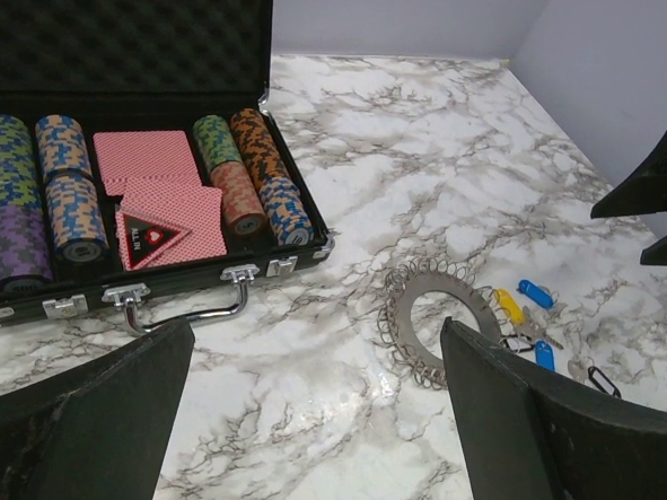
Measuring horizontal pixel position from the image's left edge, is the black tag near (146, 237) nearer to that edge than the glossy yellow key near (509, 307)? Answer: yes
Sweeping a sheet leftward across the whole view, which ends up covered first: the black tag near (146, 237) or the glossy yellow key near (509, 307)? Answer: the glossy yellow key
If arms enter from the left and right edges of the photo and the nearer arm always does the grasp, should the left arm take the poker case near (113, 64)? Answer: yes
